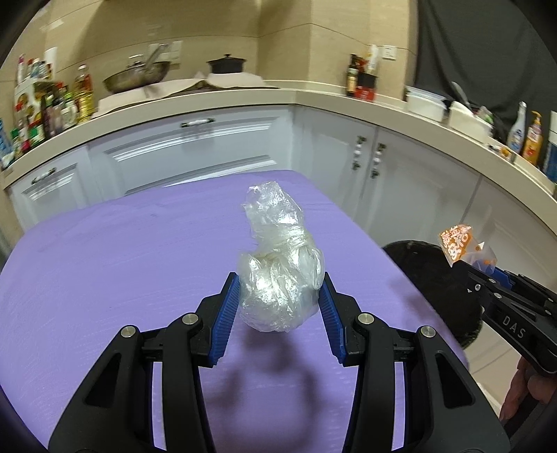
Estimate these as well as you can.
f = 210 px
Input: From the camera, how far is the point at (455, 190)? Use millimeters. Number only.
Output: 413
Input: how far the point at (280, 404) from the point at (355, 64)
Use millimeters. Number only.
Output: 1206
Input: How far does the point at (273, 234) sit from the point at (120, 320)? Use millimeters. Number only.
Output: 204
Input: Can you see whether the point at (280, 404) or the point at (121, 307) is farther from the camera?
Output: point at (121, 307)
